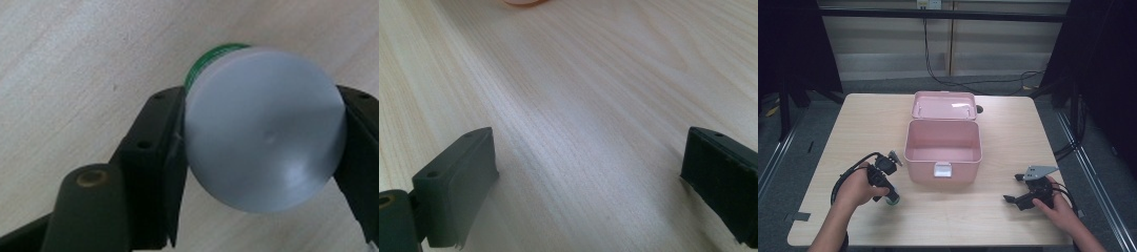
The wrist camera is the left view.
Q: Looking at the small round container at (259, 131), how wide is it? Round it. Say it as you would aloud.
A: four centimetres
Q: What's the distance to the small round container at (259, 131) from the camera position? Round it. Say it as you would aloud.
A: eight centimetres
